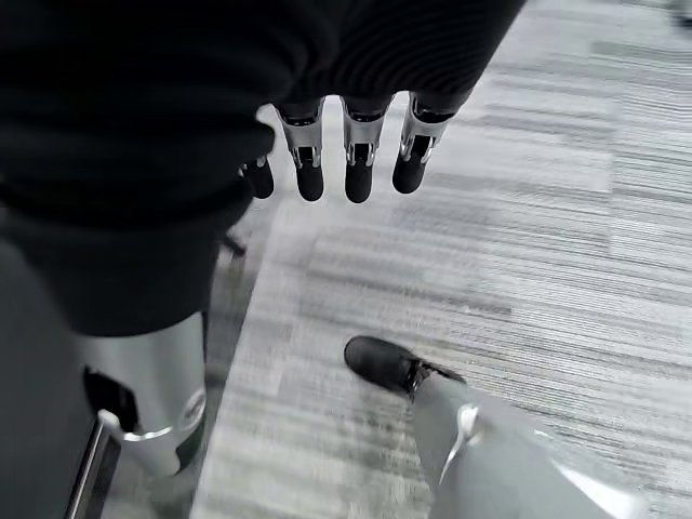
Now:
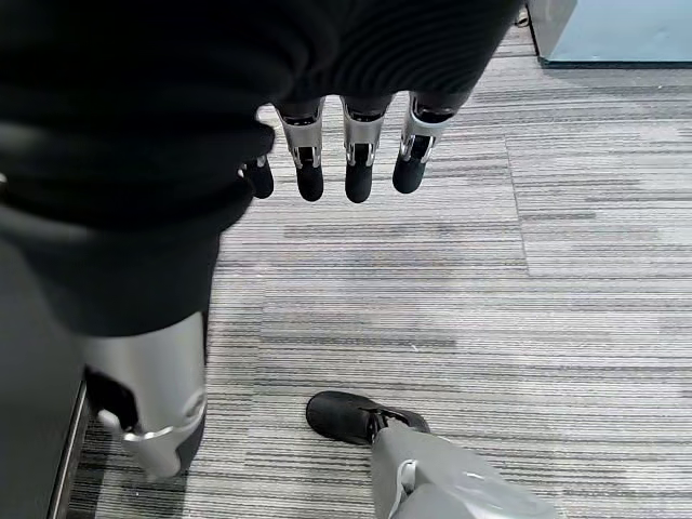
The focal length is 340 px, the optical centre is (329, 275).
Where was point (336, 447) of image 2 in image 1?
[368, 389]
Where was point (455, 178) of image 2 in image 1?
[549, 135]
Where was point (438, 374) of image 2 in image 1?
[486, 339]
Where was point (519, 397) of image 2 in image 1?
[568, 376]
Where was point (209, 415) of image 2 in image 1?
[249, 337]
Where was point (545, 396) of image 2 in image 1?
[597, 380]
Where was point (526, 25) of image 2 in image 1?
out of view
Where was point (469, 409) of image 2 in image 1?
[513, 379]
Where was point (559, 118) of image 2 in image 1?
[683, 86]
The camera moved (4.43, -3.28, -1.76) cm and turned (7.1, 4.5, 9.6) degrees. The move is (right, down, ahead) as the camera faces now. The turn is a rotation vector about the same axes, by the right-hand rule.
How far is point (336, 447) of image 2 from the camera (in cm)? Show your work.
In image 1: (368, 389)
Lens distortion: small
Corrected for the turn = (368, 389) rotated by (-7.1, -4.5, -9.6) degrees = (365, 430)
Disparity in x = 365 - 336 = 29 px
Pixels from centre = 365 - 329 = 36 px
Depth = (focal length * move right - pixels from centre * move ahead) / disparity = (340 * 4.43 - 36 * (-1.76)) / 29 = (1506.2 - (-63.36)) / 29 = 1569.56 / 29 = 54.1 cm
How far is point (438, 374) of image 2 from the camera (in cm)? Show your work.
In image 1: (486, 339)
Lens distortion: small
Corrected for the turn = (486, 339) rotated by (-7.1, -4.5, -9.6) degrees = (470, 356)
Disparity in x = 470 - 438 = 32 px
Pixels from centre = 470 - 329 = 141 px
Depth = (focal length * move right - pixels from centre * move ahead) / disparity = (340 * 4.43 - 141 * (-1.76)) / 32 = (1506.2 - (-248.16)) / 32 = 1754.36 / 32 = 54.8 cm
